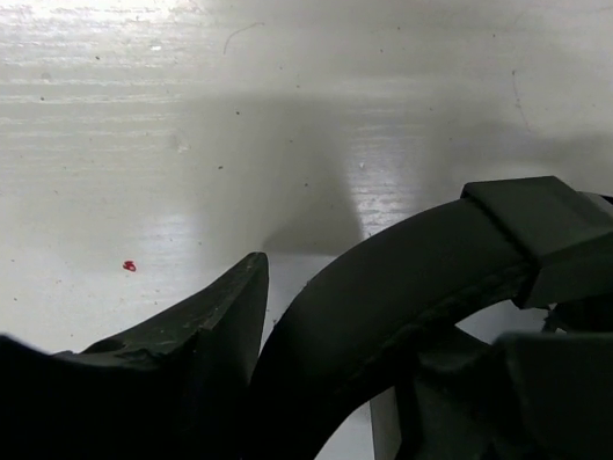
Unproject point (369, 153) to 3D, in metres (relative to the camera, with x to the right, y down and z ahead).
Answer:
(0.020, -0.024, 0.144)

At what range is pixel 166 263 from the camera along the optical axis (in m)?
0.155

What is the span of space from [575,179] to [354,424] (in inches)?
5.38

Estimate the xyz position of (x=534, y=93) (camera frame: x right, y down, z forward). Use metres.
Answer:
(0.073, -0.044, 0.139)

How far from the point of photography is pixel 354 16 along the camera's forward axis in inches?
4.91

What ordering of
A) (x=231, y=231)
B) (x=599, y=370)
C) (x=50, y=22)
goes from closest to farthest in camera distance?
(x=599, y=370) < (x=50, y=22) < (x=231, y=231)

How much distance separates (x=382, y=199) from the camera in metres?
0.152

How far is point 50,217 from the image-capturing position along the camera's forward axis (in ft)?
0.472

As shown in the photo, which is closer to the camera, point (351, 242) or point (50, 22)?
point (50, 22)

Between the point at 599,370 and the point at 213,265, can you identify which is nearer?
the point at 599,370

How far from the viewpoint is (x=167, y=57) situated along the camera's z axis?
4.95 inches

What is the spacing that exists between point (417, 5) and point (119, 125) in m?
0.092

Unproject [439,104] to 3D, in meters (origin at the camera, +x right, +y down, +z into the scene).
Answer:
(0.042, -0.039, 0.138)

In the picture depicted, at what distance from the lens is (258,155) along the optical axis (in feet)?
0.462

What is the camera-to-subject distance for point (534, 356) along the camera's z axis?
35mm

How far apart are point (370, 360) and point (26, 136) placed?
0.118m

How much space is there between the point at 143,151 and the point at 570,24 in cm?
13.4

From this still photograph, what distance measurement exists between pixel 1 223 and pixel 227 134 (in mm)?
75

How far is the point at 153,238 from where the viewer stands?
0.494 feet

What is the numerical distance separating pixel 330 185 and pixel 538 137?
7.1 cm

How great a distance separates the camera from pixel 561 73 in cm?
13.7

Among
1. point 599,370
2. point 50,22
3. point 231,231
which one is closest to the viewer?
point 599,370

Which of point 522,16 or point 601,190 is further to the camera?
point 601,190
